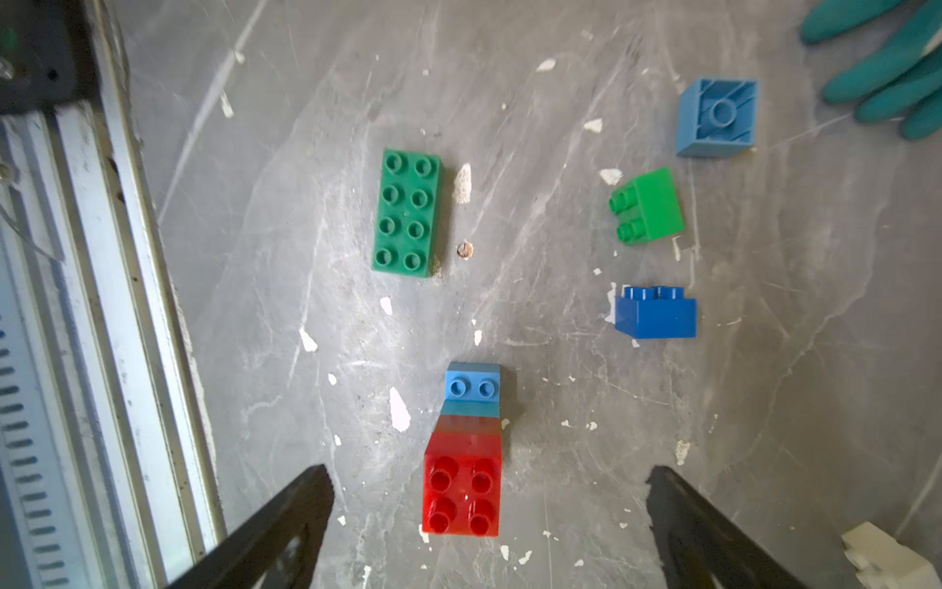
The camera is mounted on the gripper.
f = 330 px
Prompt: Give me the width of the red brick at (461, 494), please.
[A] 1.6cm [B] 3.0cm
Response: B

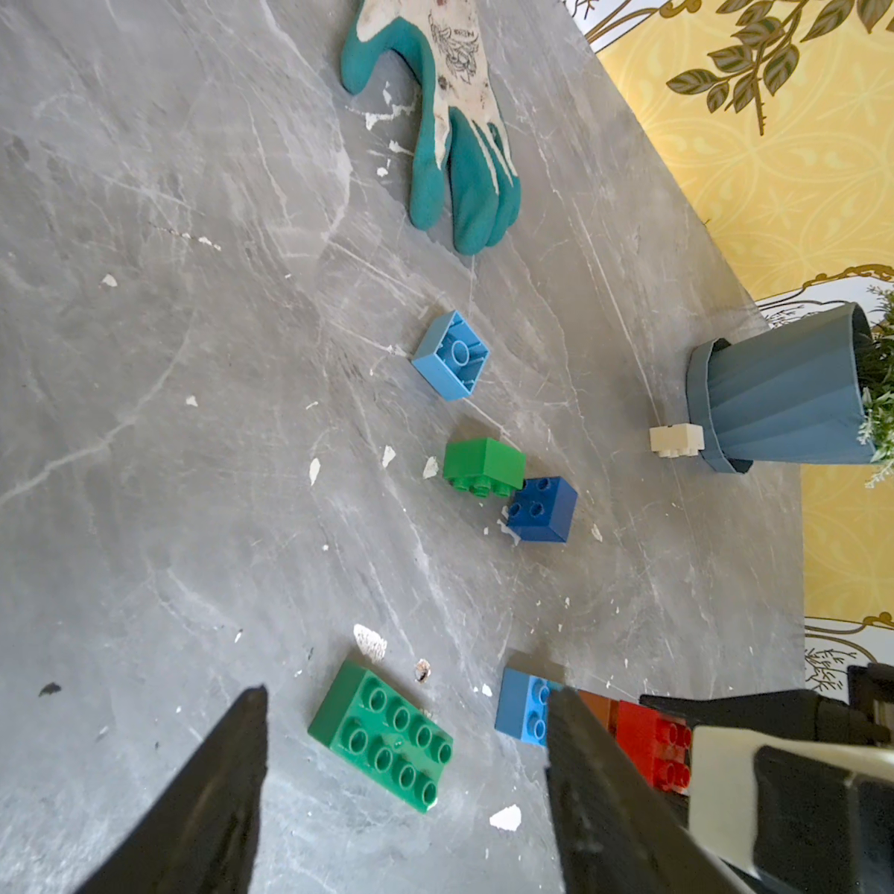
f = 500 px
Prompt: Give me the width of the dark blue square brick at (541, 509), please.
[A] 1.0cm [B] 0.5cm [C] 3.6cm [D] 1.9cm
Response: C

